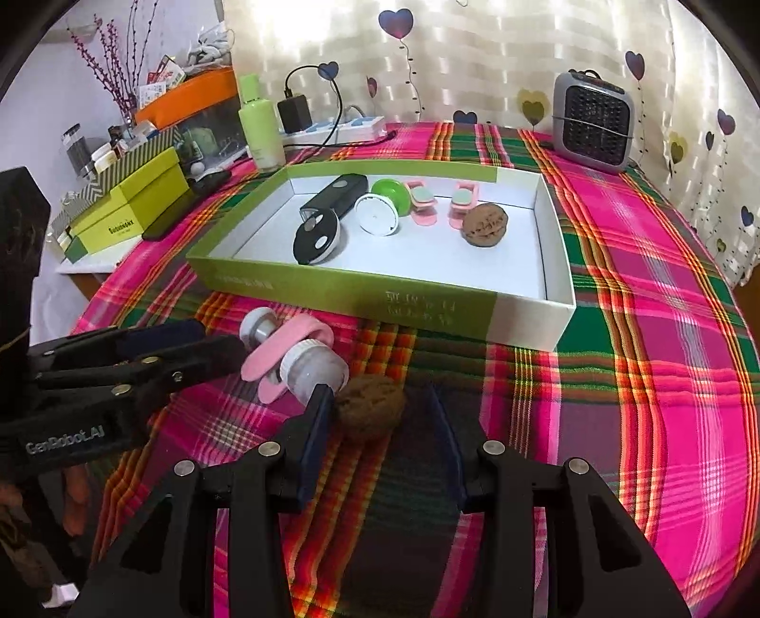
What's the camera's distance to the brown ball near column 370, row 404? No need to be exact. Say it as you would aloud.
Ten centimetres.
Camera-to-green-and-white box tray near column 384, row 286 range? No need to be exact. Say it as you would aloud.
Thirteen centimetres.
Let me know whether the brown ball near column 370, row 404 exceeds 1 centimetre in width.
Yes.
